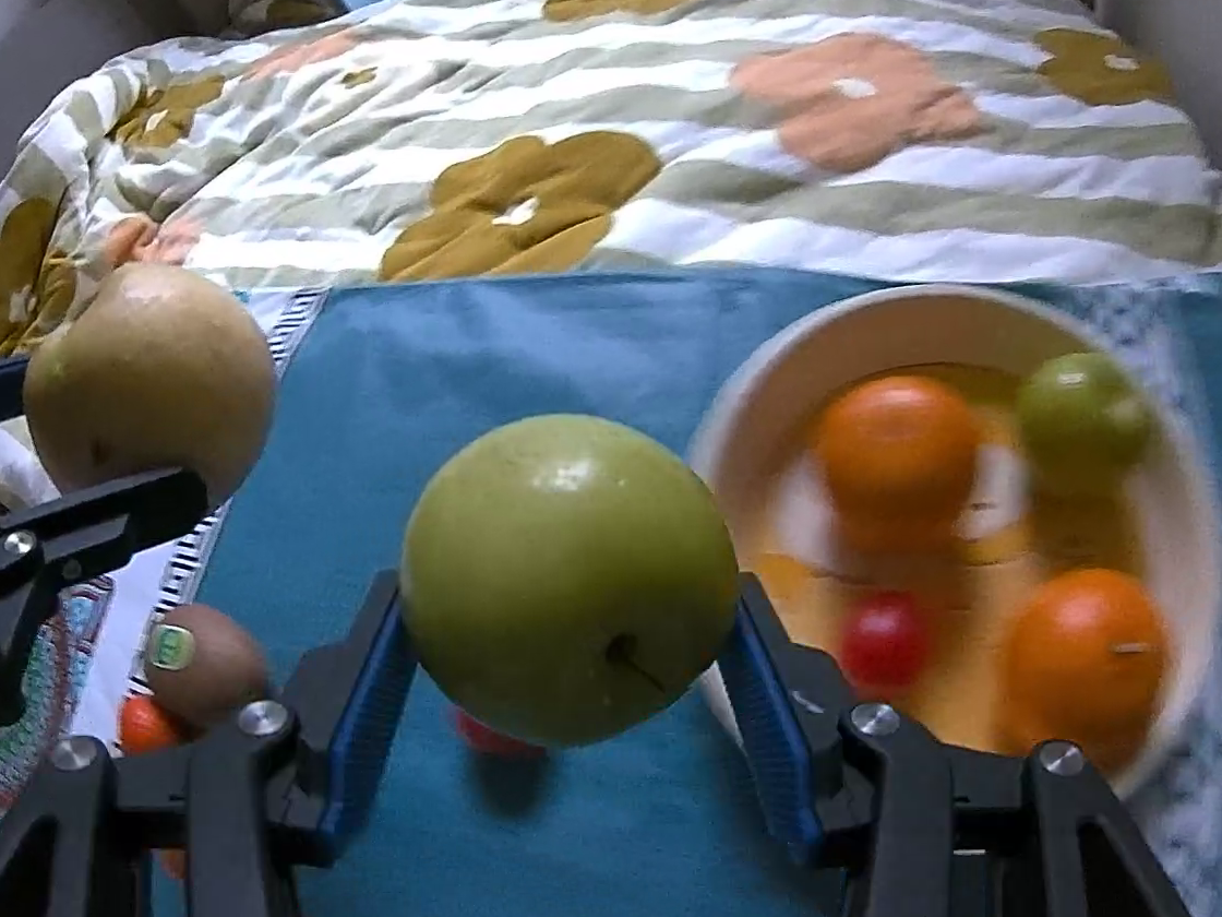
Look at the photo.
Query: If this photo were flipped left-to-right, would the red tomato near (885, 646) be to the right or left of the green apple near (570, 562)?
Result: Left.
Query: If you listed the objects in the order a Hebrew reader scans a line, which comes first, the red tomato near (885, 646) or the green apple near (570, 562)?
Result: The red tomato.
Query: Compared with the green apple near (570, 562), does the red tomato near (885, 646) need the focus ring turned more toward minimum focus?
Result: No.
